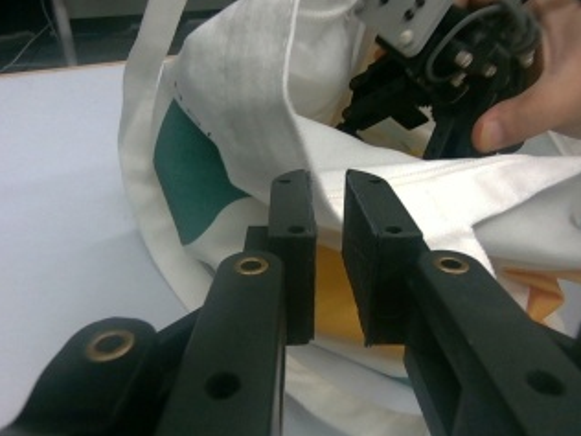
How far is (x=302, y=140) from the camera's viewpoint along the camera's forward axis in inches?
6.03

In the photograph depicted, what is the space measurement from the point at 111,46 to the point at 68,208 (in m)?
1.722

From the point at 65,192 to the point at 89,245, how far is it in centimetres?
5.7

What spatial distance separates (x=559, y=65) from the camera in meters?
0.202

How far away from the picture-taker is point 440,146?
0.729ft

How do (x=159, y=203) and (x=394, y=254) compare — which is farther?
(x=159, y=203)

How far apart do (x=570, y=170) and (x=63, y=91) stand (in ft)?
1.331

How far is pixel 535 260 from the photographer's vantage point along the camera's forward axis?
17.7cm

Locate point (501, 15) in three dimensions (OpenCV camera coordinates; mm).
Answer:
(102, -98, 189)

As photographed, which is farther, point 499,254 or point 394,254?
point 499,254

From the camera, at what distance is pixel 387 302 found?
85mm

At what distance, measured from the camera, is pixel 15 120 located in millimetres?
331

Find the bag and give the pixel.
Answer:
[223, 114]

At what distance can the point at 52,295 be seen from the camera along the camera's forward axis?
22.4cm

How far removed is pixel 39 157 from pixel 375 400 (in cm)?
29.0

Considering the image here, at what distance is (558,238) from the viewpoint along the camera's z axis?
0.176 m

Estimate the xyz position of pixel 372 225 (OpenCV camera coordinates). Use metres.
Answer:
(0.017, 0.002, 0.084)

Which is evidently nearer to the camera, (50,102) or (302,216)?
(302,216)
